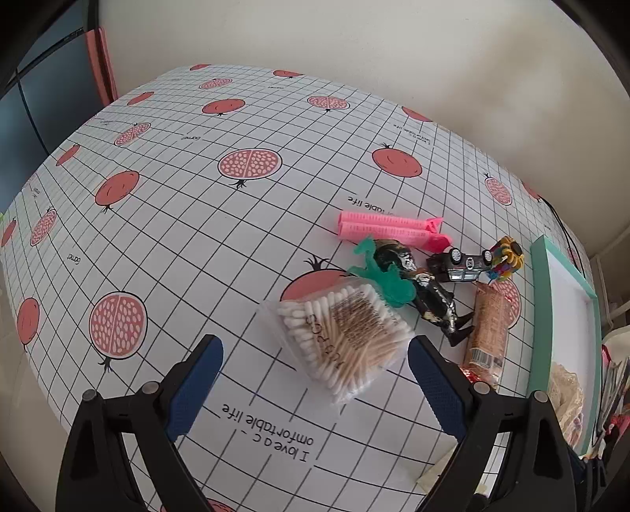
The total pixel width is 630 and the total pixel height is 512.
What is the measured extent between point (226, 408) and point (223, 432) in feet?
0.061

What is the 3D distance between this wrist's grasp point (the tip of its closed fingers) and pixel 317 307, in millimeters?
26

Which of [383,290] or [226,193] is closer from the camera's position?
[383,290]

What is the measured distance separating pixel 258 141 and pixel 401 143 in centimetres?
20.3

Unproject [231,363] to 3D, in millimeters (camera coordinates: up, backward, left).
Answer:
(-64, -155, 58)

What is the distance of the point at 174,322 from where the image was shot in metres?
0.161

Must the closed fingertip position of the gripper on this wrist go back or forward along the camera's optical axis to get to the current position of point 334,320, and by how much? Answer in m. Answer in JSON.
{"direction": "forward", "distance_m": 0.021}

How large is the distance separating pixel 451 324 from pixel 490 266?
0.083 metres

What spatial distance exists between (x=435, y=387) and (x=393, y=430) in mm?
97

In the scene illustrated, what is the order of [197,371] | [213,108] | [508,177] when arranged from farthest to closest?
[508,177] > [213,108] > [197,371]

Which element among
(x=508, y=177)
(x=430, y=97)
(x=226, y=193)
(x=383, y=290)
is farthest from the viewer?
(x=430, y=97)

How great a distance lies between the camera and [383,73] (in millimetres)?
372

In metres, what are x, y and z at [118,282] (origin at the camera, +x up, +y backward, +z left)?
(-0.010, -0.166, 0.177)

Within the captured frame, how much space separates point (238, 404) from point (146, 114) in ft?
1.597

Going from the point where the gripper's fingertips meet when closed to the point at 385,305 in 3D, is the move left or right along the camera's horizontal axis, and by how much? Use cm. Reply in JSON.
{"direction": "right", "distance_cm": 4.8}

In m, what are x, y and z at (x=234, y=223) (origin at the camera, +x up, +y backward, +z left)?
(0.044, -0.207, 0.072)

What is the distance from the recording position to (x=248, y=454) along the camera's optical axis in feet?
0.416

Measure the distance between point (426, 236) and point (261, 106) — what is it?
12.39 inches

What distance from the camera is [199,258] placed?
187 mm

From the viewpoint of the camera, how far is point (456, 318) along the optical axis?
0.167 m

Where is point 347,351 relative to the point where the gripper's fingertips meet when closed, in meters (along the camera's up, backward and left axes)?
(-0.015, -0.014, -0.021)

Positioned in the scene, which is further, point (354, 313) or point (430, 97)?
point (430, 97)

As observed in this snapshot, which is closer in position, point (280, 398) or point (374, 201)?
point (280, 398)

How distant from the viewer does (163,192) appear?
215mm

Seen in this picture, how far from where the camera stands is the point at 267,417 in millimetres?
141

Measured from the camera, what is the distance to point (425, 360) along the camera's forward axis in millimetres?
90

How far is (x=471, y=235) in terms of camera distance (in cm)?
24.0
